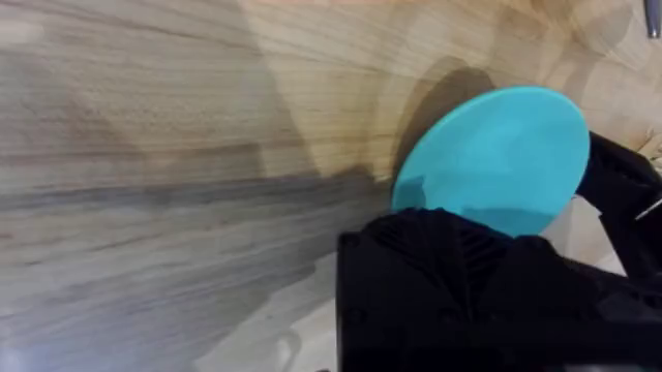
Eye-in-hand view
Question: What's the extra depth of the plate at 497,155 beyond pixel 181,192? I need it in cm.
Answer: 8.7 cm more distance.

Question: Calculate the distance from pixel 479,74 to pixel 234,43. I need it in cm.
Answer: About 15.0 cm apart.

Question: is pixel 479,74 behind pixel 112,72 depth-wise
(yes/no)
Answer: yes

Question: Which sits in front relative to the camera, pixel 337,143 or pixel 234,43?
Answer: I'd say pixel 234,43.

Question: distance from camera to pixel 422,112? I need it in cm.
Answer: 19.2 cm or so.

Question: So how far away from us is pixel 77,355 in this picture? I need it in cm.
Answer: About 12.2 cm.

